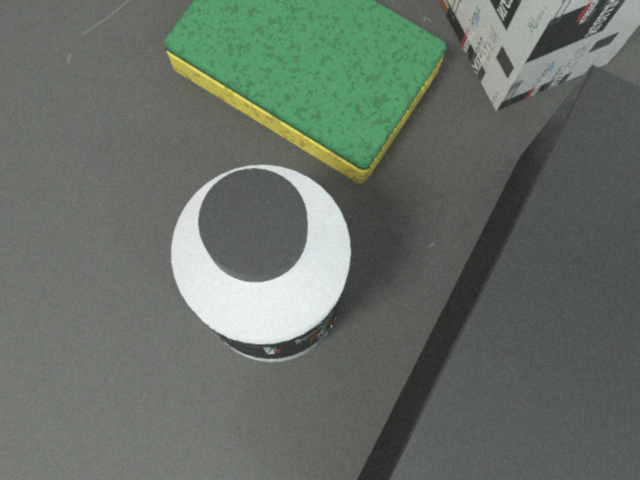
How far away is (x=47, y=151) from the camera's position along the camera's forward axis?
362 millimetres

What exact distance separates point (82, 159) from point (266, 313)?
156mm

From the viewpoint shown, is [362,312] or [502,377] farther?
[362,312]

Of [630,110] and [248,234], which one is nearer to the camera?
[248,234]

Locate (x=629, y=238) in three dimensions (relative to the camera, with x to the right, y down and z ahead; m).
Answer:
(0.097, 0.000, 0.256)

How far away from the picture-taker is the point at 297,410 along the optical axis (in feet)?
1.110

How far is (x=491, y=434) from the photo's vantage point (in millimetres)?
242

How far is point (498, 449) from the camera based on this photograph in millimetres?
241

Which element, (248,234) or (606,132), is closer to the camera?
(248,234)

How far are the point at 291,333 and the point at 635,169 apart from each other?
0.121 metres

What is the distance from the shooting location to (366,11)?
1.148ft

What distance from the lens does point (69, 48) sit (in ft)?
1.222

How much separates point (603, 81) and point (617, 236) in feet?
0.170

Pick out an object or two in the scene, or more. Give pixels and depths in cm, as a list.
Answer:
- bottle [263, 260]: 22.2 cm

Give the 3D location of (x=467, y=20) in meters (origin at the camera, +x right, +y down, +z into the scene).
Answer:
(0.064, -0.095, 0.356)

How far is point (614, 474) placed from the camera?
0.787 feet

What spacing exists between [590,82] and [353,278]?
131mm

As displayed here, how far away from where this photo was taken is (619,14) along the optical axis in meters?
0.313
